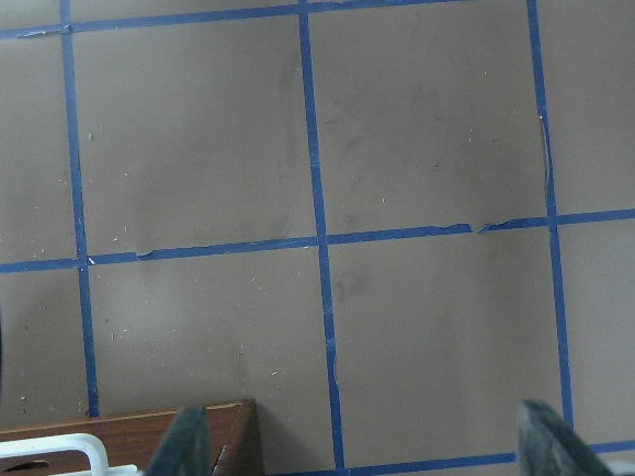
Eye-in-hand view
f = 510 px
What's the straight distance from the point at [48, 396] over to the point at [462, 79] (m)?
Approximately 0.531 m.
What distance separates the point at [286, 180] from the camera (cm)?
I'd say 51.9 cm.
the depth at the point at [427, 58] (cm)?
Estimated at 51.9 cm.
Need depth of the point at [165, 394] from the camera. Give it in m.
0.520 m.
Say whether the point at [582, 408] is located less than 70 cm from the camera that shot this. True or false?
True
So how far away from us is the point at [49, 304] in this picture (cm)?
About 51.7 cm.
